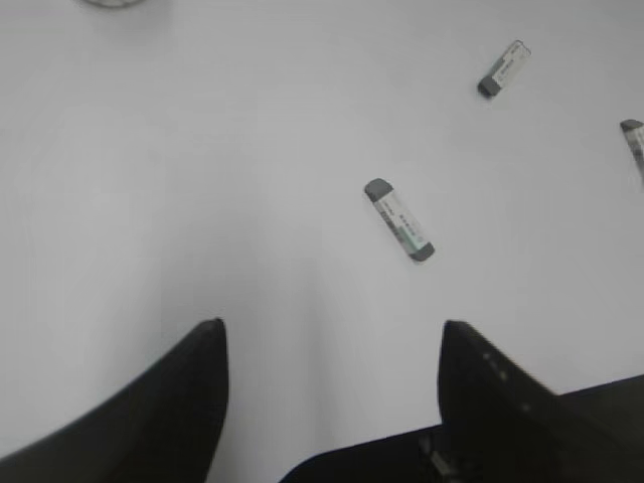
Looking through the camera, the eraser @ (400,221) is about 340mm away.
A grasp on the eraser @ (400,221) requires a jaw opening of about 18mm.
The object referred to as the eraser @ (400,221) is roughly 65mm long.
